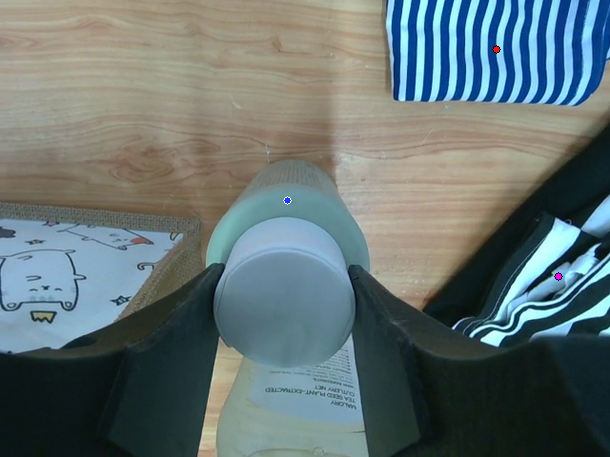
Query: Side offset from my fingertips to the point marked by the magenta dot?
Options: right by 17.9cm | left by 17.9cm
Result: right by 17.9cm
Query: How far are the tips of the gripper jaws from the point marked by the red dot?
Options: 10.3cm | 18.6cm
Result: 18.6cm
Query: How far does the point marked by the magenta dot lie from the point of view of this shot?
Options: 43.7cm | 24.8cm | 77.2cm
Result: 24.8cm
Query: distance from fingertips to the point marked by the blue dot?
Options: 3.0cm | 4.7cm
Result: 3.0cm
